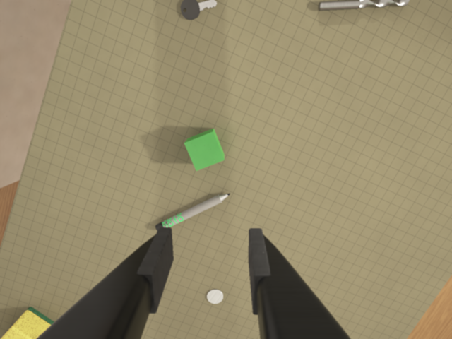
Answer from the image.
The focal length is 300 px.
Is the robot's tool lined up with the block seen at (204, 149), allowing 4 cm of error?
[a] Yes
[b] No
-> [a] Yes
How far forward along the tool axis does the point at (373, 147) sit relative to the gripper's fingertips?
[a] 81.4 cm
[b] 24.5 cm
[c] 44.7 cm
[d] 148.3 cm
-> [b] 24.5 cm
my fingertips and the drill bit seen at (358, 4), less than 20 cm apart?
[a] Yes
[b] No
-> [b] No
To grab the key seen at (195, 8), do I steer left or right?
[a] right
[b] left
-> [b] left
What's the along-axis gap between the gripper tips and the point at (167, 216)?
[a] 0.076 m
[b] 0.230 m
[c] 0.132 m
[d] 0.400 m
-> [b] 0.230 m
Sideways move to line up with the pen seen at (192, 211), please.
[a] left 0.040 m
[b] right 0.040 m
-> [a] left 0.040 m
